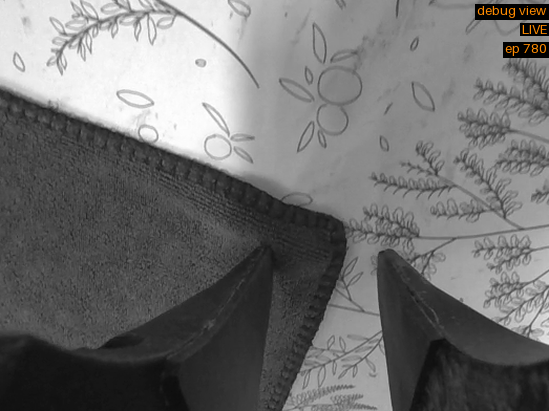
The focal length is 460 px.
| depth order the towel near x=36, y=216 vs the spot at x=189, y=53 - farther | The towel near x=36, y=216. |
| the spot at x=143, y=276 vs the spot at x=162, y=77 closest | The spot at x=162, y=77. |
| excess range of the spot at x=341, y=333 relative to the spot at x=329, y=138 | 2.6 cm. |
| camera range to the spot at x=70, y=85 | 14.8 cm. |
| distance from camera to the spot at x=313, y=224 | 14.7 cm. |
